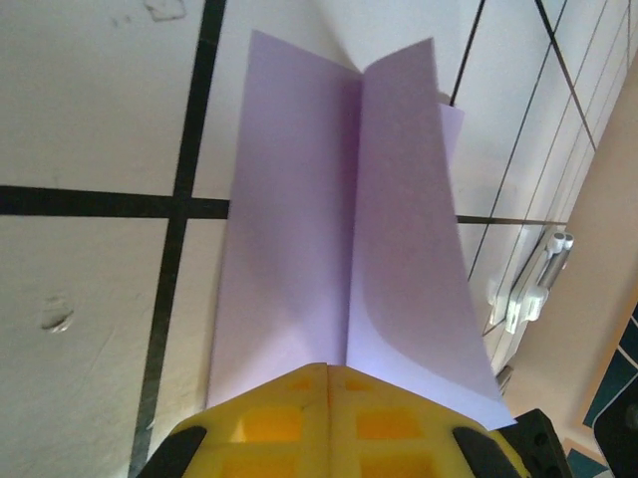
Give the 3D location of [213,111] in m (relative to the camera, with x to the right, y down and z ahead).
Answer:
(-0.018, -0.023, 0.068)

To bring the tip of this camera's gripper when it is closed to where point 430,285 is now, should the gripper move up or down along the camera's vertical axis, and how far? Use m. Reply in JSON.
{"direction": "up", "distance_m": 0.023}

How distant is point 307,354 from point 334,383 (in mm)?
42

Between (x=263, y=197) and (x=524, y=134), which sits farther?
(x=524, y=134)

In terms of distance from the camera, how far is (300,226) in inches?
3.83

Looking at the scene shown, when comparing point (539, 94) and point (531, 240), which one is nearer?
point (539, 94)

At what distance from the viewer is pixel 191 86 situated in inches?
2.51

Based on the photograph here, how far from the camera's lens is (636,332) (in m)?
0.546

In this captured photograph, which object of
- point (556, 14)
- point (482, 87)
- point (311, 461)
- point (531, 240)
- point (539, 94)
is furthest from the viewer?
point (531, 240)

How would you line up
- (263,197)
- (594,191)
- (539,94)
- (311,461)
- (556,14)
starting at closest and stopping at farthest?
(311,461)
(263,197)
(556,14)
(539,94)
(594,191)

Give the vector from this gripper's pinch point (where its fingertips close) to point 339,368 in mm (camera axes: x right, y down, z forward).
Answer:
(3, -6, -7)

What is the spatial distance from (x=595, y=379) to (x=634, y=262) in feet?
0.594

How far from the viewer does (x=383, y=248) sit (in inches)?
4.10

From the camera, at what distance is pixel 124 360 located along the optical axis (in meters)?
0.071

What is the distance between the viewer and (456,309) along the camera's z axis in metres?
0.096

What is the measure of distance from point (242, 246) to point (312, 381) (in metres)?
0.032

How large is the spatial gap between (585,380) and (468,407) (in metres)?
0.626

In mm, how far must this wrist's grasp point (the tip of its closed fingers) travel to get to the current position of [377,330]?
27

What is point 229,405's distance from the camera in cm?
7.1

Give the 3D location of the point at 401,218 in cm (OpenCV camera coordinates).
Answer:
(2.1, -0.6, 9.8)

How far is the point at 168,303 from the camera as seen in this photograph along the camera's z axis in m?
0.075

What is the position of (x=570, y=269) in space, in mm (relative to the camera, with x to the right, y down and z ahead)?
(379, 42, 585)

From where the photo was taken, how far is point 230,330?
0.091 metres

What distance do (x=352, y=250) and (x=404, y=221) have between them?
0.026m

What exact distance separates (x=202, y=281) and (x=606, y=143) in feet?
2.153

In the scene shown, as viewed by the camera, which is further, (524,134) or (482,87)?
(524,134)

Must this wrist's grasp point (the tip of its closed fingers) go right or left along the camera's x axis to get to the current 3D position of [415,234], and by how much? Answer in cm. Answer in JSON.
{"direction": "right", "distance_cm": 2.3}
